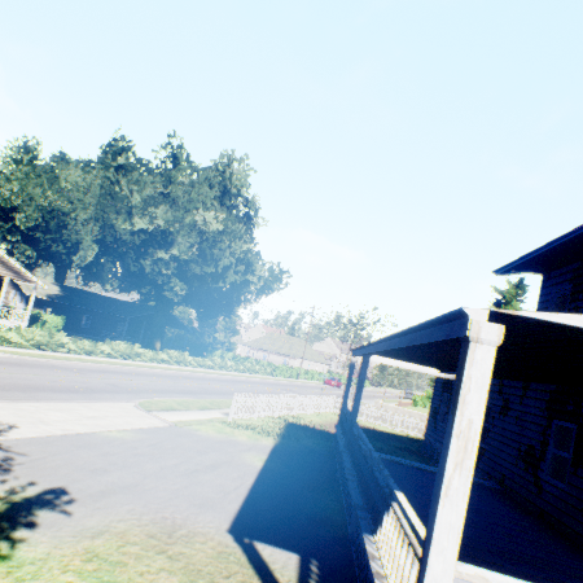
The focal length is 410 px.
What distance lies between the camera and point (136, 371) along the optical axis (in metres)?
28.3

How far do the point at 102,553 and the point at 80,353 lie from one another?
26.1 meters

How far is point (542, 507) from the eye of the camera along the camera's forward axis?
36.4 feet

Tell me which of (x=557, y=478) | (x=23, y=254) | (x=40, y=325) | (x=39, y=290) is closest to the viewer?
(x=557, y=478)

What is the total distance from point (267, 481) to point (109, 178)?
3607cm

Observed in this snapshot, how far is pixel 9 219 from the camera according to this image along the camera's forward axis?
53601 millimetres

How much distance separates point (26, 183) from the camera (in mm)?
58460

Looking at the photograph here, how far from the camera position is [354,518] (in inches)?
337

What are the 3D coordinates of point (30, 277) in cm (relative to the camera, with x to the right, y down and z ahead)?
(-2197, -109, 3305)

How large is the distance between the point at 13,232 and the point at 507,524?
6254 cm

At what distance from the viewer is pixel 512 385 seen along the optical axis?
47.2 ft

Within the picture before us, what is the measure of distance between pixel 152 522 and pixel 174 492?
5.32 ft

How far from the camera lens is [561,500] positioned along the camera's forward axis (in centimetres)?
1040

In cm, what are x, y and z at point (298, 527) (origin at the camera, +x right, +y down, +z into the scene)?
(12, 511, 868)

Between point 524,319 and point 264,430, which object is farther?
point 264,430

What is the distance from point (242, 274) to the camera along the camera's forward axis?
41.3 meters

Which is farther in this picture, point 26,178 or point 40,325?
point 26,178

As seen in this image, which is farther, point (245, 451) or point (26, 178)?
point (26, 178)

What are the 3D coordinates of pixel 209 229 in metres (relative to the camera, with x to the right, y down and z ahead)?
(-8.13, -5.83, 39.91)

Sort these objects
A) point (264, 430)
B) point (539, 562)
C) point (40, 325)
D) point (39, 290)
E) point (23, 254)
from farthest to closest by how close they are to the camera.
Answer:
point (23, 254) > point (39, 290) > point (40, 325) > point (264, 430) > point (539, 562)

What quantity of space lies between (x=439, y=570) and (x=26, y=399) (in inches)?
558

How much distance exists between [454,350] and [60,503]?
8.20 meters

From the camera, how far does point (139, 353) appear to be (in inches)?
1343
